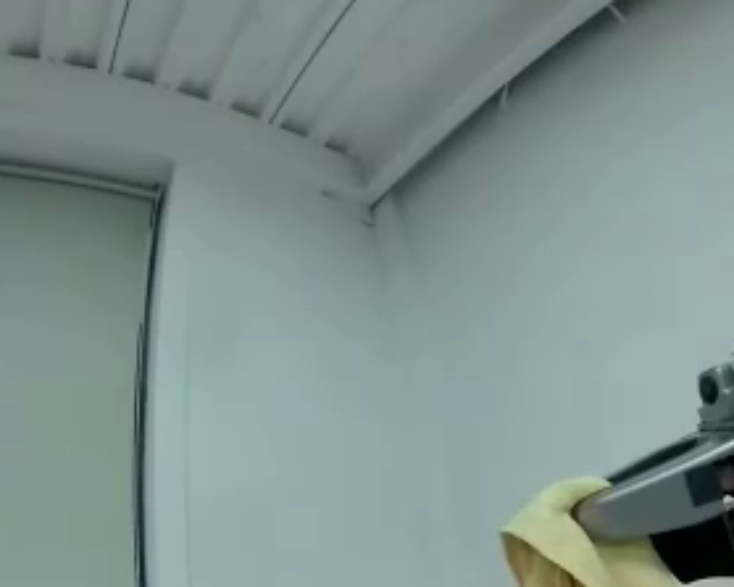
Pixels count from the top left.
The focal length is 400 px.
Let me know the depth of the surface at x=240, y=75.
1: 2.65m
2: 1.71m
2
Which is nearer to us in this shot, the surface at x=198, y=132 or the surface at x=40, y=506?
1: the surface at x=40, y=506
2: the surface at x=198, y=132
1
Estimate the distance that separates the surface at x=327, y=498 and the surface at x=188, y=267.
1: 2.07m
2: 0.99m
2
